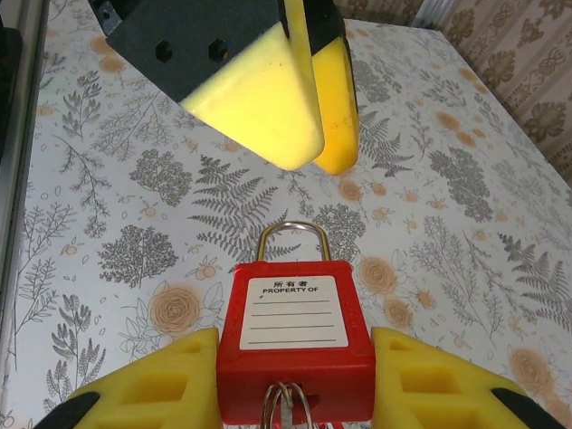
The surface at (421, 117) — depth? A rough figure will do.
Approx. 21 inches
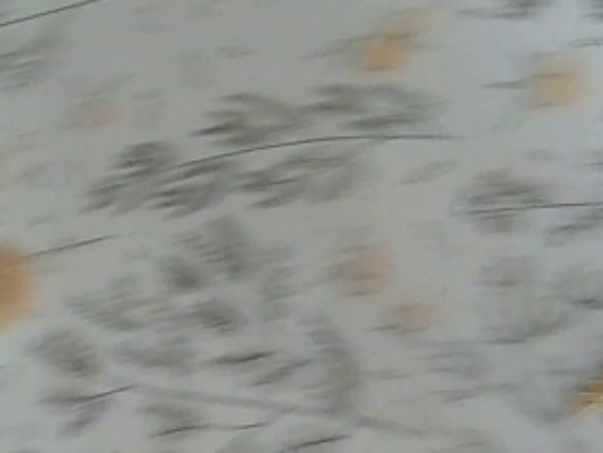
The surface at (580, 135) — depth? A rough figure will do.
Approx. 9 inches
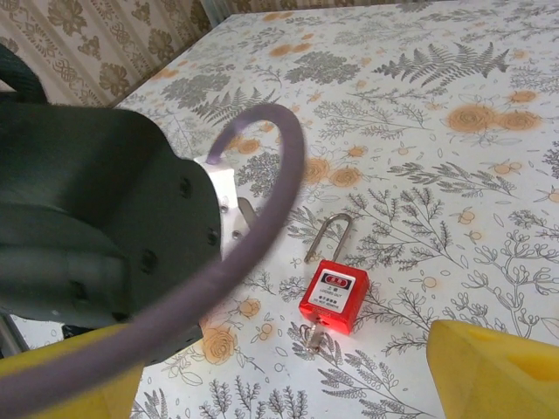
The surface at (14, 311) — depth? A rough figure will do.
Approx. 4 inches
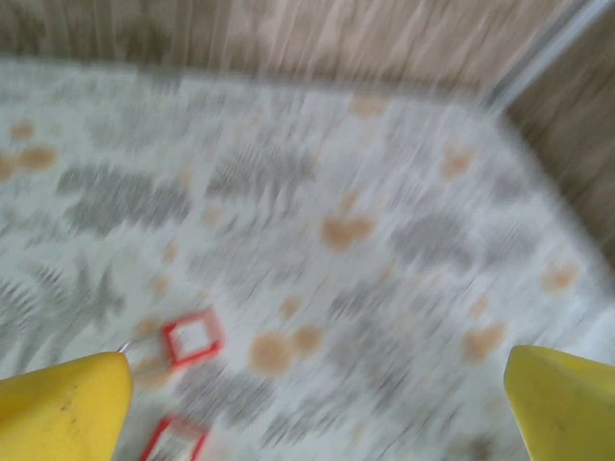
The surface at (468, 96) — depth? A rough figure will do.
Approx. 30 inches
